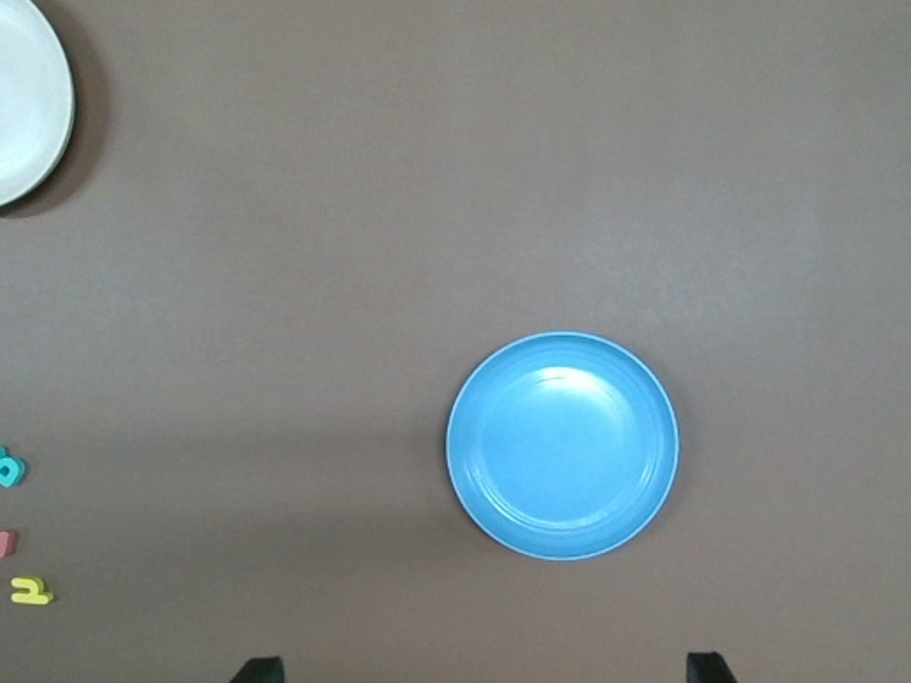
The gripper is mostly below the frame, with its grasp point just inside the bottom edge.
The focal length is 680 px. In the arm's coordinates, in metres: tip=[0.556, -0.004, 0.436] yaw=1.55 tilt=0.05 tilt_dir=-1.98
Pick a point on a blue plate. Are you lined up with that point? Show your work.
Blue plate: at (562, 431)
Going straight down, the gripper lands at: (538, 434)
Error right in the image ≈ 0.022 m
Error up in the image ≈ 0.002 m
Image right, in the arm's axes = (cos(yaw), sin(yaw)) = (cos(1.55), sin(1.55)) = (0.021, 1.000)
Image up, in the arm's axes = (-sin(yaw), cos(yaw)) = (-1.000, 0.021)
Move = error right × image right + error up × image up = 0.022 × (0.021, 1.000) + 0.002 × (-1.000, 0.021) = (-0.002, 0.022) m
New position = tip + move = (0.556, -0.004) + (-0.002, 0.022) = (0.554, 0.018) m
Distance to move = √((-0.002)² + 0.022²) = 0.022 m
Lined up (within 0.02 m)? 0.022 ≥ 0.02, so no
